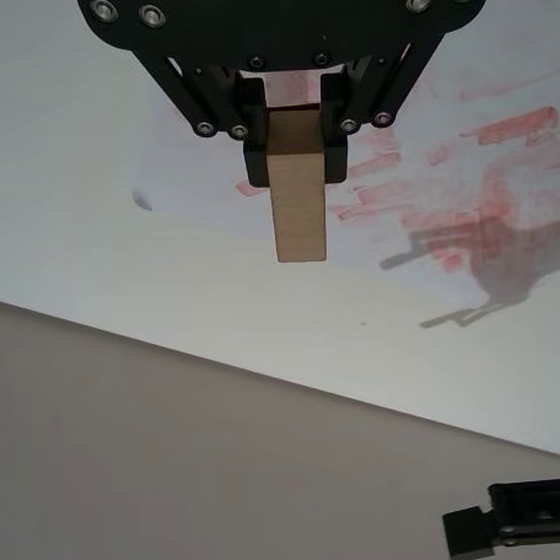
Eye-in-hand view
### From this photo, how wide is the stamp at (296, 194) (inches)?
0.7 in

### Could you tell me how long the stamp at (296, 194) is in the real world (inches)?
2.1 in

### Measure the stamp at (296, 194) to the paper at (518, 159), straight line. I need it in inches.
7.5 in

